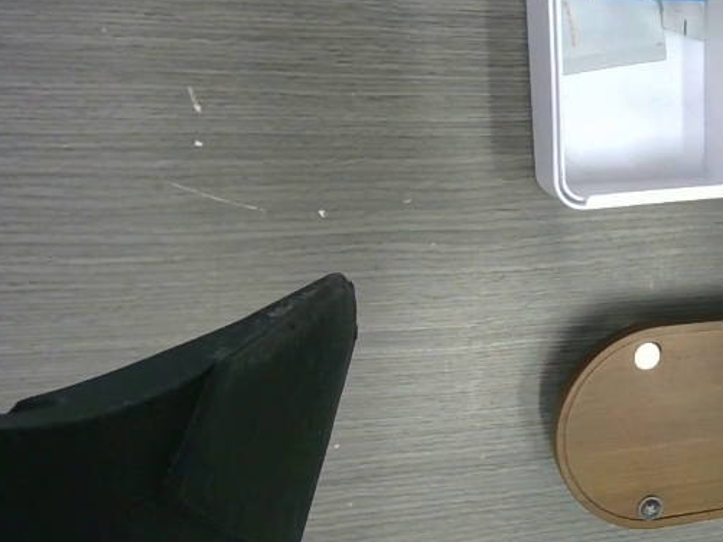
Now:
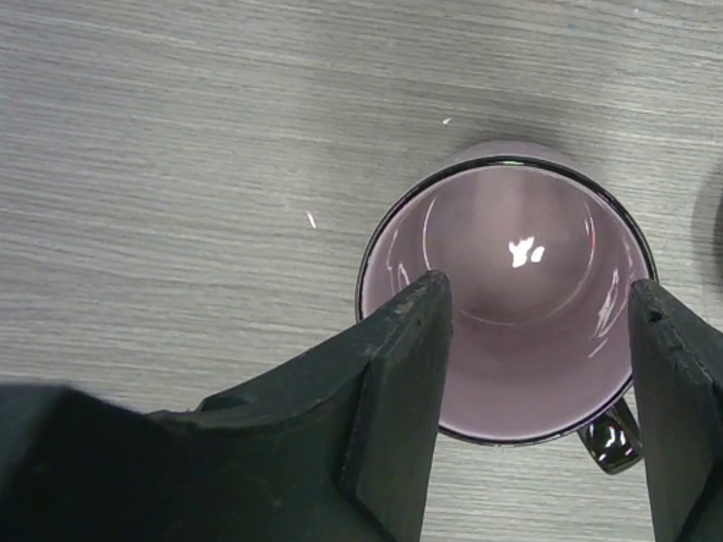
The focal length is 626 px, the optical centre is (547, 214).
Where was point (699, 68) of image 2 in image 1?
[498, 281]
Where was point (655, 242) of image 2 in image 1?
[489, 434]
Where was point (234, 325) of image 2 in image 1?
out of view
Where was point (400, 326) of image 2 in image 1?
on the gripper
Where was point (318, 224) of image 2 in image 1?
hidden
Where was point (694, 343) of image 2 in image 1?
on the gripper
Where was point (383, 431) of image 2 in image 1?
on the gripper
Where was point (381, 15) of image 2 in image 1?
[195, 290]
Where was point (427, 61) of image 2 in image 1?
hidden
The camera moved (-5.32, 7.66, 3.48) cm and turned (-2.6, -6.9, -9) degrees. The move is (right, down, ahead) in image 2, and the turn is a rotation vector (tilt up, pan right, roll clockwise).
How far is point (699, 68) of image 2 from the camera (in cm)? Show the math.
Same point in image 1: (498, 281)
Lens distortion: small
With the camera's turn undone = (498, 281) rotated by (2.6, 6.9, 9) degrees = (566, 250)
Disparity in y = 250 − 68 = 182 px
Pixels from centre = 250 − 214 = 36 px
Depth = (focal length × move down − pixels from centre × move ahead) ÷ disparity = (626 × 7.66 − 36 × 3.48) ÷ 182 = (4795.16 − 125.28) ÷ 182 = 4669.88 ÷ 182 = 25.7 cm
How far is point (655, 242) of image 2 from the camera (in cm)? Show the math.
Same point in image 1: (489, 434)
Lens distortion: small
With the camera's turn undone = (489, 434) rotated by (2.6, 6.9, 9) degrees = (534, 396)
Disparity in y = 396 − 242 = 154 px
Pixels from centre = 396 − 214 = 182 px
Depth = (focal length × move down − pixels from centre × move ahead) ÷ disparity = (626 × 7.66 − 182 × 3.48) ÷ 154 = (4795.16 − 633.36) ÷ 154 = 4161.8 ÷ 154 = 27.0 cm
